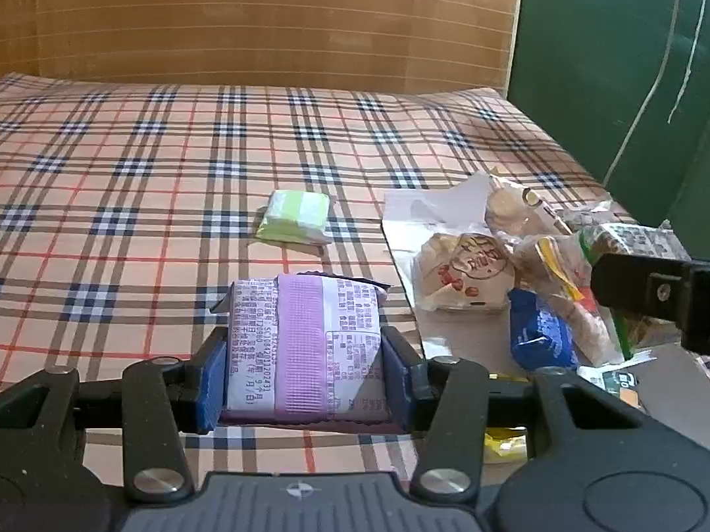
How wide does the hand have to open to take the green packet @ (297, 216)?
5.5 centimeters
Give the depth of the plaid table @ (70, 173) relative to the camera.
45.7 centimeters
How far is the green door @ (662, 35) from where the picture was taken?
65.0 centimeters
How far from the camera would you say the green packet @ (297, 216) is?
41.4 centimeters
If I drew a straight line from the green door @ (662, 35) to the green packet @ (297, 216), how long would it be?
75.3 centimeters
